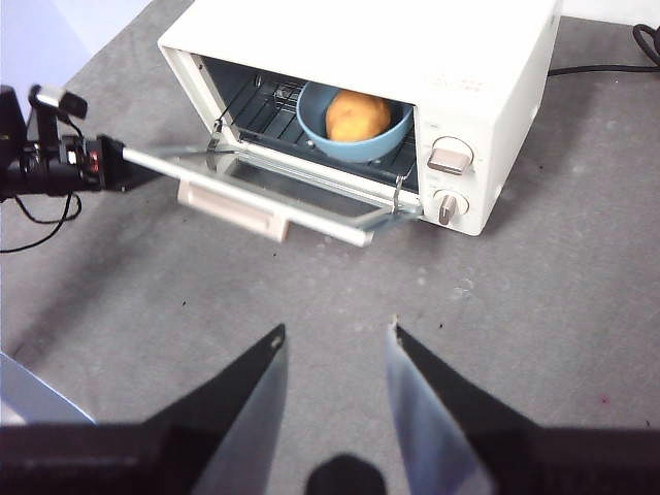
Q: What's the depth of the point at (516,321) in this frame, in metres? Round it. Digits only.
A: 0.48
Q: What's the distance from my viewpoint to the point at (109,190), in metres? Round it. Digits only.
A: 0.51
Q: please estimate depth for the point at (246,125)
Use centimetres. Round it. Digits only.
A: 57
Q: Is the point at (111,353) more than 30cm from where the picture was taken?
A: yes
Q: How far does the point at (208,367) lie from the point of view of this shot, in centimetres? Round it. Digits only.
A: 51
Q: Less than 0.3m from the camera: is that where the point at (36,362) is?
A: no
